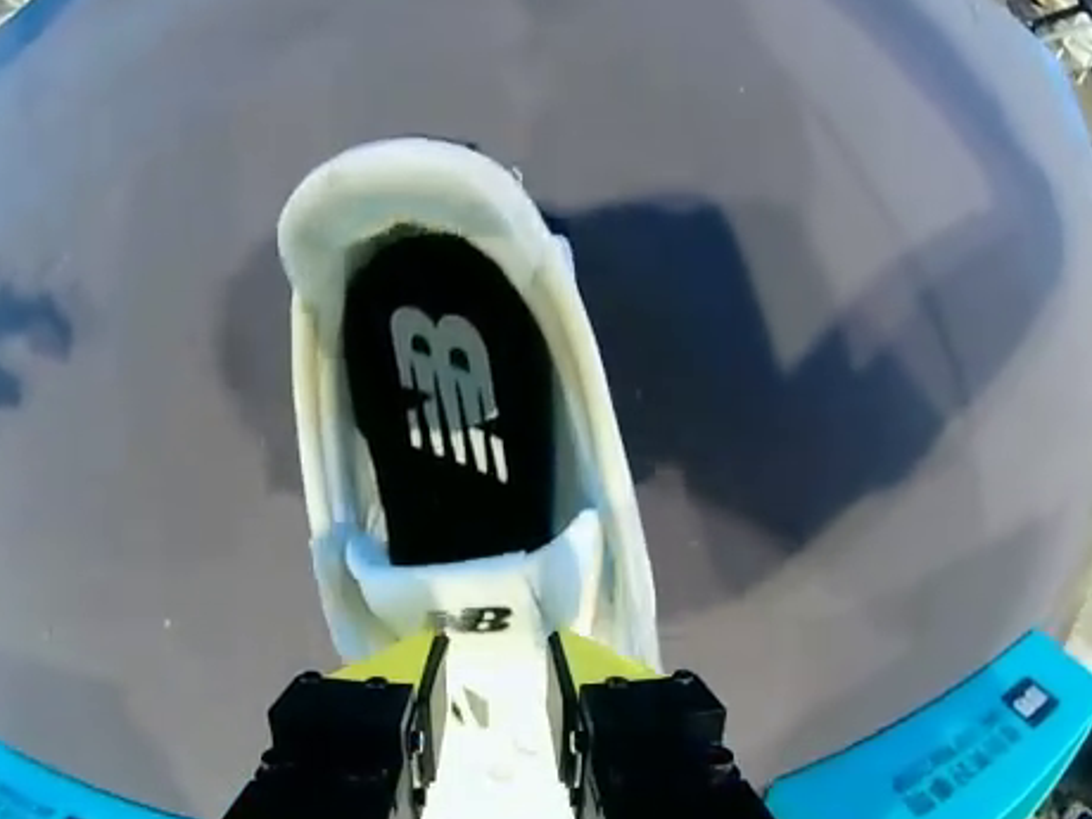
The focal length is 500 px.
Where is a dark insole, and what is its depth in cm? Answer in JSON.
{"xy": [447, 362], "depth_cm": 15.2}
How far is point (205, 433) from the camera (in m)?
0.193
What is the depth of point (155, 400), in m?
0.189
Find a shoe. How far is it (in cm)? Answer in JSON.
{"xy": [516, 437], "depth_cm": 15.8}
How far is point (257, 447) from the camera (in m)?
0.195
